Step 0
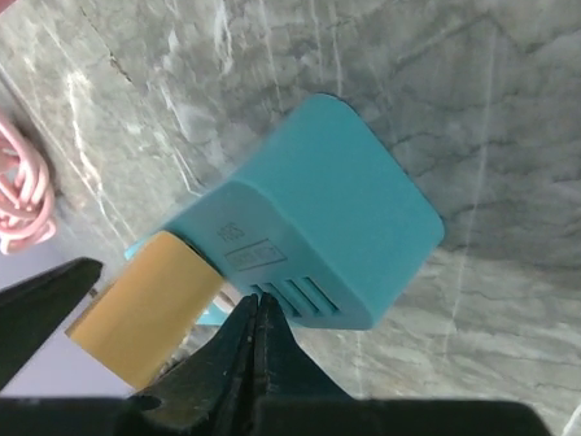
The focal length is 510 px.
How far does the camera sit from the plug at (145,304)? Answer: ~14.6 cm
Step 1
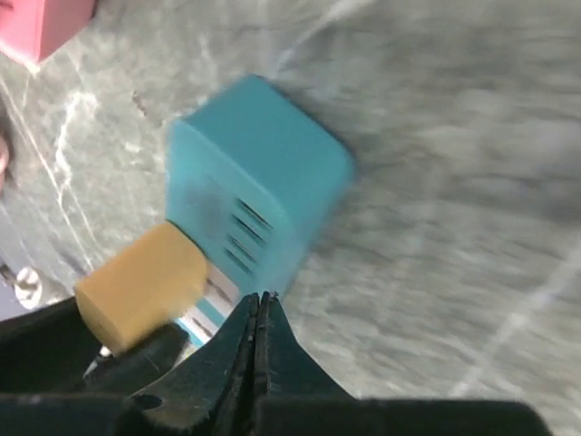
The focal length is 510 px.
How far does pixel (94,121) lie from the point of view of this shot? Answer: ~25.1 cm
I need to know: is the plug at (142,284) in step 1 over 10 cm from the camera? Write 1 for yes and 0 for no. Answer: 1
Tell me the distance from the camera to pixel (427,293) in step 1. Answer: ~18.1 cm
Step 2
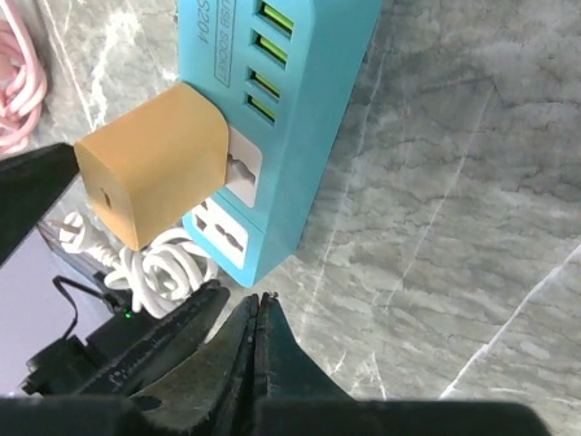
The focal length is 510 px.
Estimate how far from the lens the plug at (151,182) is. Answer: ~15.5 cm
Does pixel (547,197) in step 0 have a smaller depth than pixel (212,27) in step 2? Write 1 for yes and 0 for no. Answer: 1
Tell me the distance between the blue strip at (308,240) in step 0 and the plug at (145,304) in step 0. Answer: ~6.3 cm
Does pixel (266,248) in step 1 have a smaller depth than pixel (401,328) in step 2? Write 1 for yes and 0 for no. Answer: 1
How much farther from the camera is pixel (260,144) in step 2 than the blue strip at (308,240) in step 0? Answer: 5.7 cm
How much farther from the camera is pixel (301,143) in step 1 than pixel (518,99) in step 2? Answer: 2.2 cm
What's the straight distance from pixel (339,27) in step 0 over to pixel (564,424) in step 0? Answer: ~13.5 cm
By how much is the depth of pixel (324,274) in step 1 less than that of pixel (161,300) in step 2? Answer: 13.7 cm
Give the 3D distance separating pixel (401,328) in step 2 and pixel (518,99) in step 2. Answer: ~12.7 cm
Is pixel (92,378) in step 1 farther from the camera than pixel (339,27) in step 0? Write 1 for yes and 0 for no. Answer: 1
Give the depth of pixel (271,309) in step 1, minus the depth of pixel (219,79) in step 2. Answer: -3.1 cm
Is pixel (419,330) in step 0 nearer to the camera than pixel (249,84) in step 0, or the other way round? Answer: Pixel (249,84) in step 0
